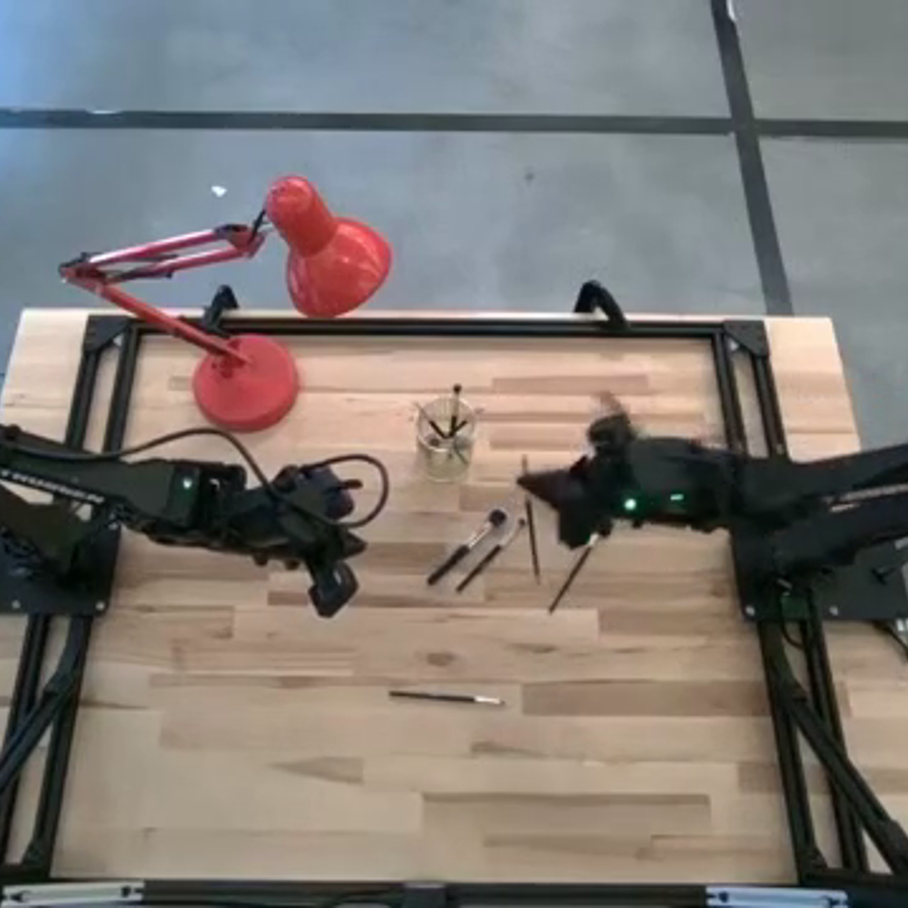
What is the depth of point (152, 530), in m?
0.742
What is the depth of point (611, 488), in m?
0.852
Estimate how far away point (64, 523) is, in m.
0.910
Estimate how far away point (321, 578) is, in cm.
83.3
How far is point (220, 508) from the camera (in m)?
0.755
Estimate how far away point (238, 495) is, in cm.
75.8
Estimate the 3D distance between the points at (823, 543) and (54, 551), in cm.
85.2
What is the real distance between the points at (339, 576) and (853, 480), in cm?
50.0
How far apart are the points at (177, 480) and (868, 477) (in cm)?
63.7
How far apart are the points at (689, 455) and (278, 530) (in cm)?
39.0
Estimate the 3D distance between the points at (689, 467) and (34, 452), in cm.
58.9
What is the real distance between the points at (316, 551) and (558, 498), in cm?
26.3
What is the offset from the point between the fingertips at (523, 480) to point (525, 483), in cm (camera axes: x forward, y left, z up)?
-0.9, -0.2, -0.3
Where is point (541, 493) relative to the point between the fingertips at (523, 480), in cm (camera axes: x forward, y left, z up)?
-2.1, -1.7, -1.4
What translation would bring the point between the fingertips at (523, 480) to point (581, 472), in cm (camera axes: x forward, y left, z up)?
-3.1, -6.1, 0.9
